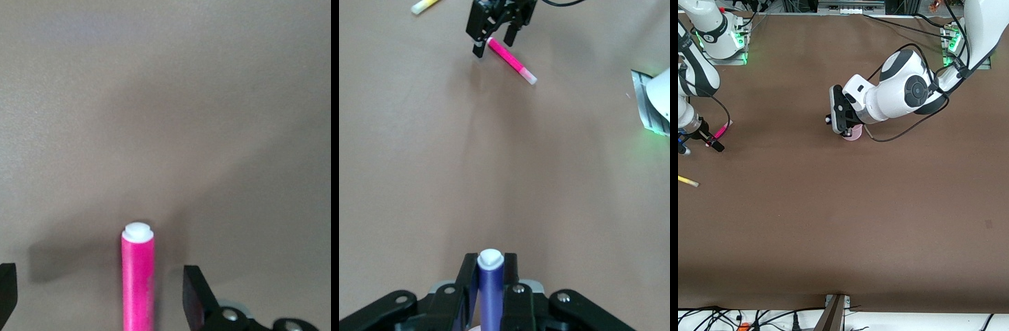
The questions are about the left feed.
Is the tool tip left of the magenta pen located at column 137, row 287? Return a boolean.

true

